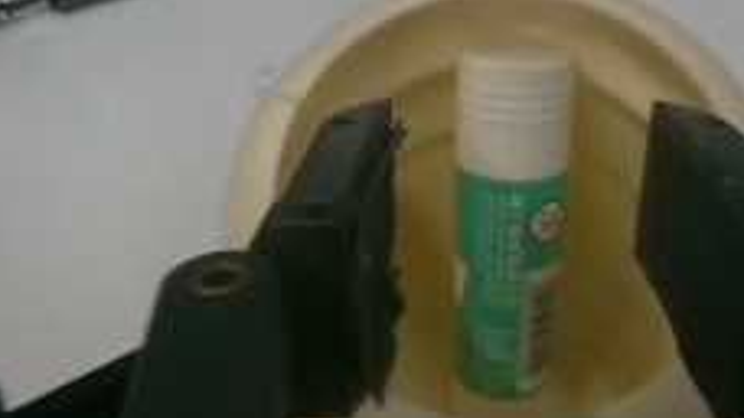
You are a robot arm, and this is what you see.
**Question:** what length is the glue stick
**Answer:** The length of the glue stick is about 78 millimeters.

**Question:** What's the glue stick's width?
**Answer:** To fit around the glue stick, the fingers should spread 23 millimeters.

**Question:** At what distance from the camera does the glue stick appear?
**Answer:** As far as I can tell, the glue stick is 144 millimeters from the camera.

